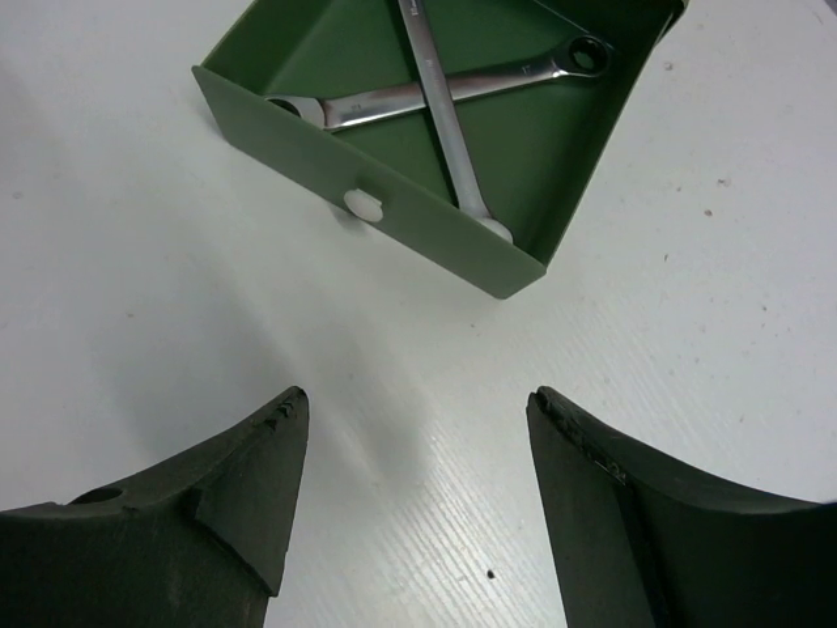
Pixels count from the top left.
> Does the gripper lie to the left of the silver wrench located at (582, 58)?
Yes.
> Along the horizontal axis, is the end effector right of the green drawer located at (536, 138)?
No.
